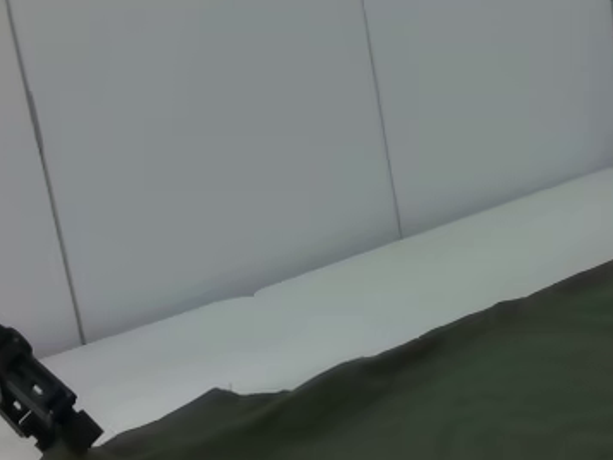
**Give the depth of the surface at (433, 354) relative to the camera. Use centimetres. No need to be exact. Answer in JSON.**
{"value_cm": 71}

**Between the surface at (227, 9) and the surface at (105, 429), how far is it (centimetres)? No need to be exact. Answer in JSON.**
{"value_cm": 52}

**depth of the surface at (308, 248)
Use centimetres. No need to be exact. Answer in JSON.**
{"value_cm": 112}

